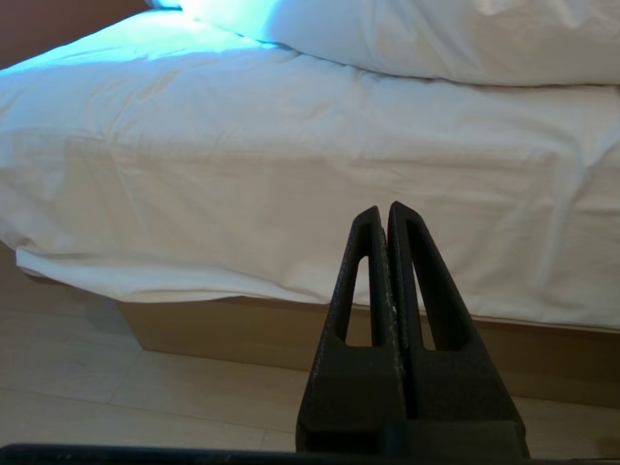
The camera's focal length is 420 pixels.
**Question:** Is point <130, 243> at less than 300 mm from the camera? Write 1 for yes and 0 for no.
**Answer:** 0

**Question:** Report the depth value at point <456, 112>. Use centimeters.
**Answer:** 47.4 cm

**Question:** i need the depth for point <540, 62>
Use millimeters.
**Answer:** 432 mm

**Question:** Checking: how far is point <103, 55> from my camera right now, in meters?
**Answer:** 0.758 m

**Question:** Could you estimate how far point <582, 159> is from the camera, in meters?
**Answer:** 0.419 m

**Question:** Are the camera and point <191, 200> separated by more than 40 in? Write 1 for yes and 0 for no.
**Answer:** 0

